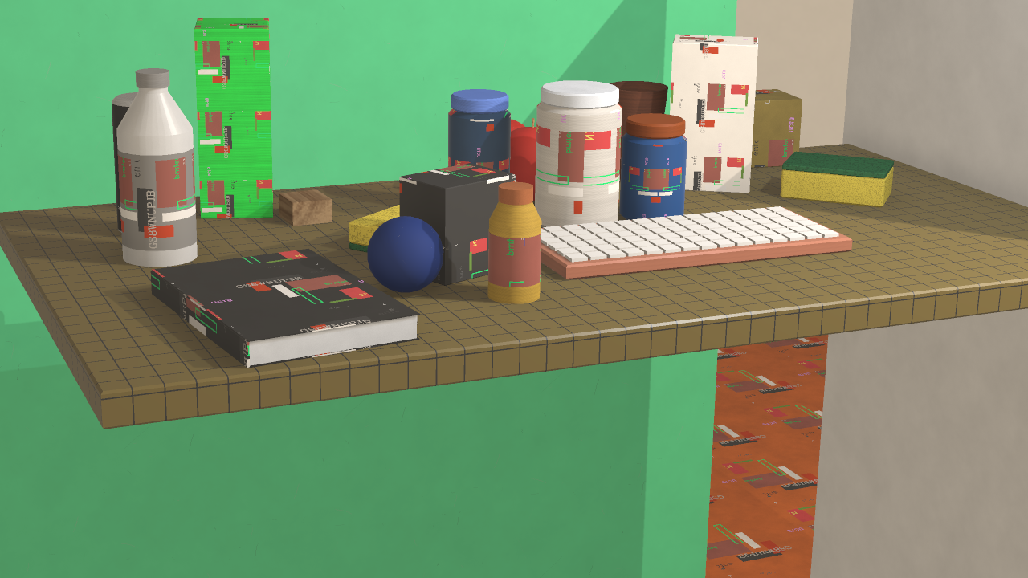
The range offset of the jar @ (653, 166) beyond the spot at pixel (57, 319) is 30 centimeters.
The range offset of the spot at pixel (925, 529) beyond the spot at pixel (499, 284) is 59 centimeters.
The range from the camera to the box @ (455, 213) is 154 centimeters.
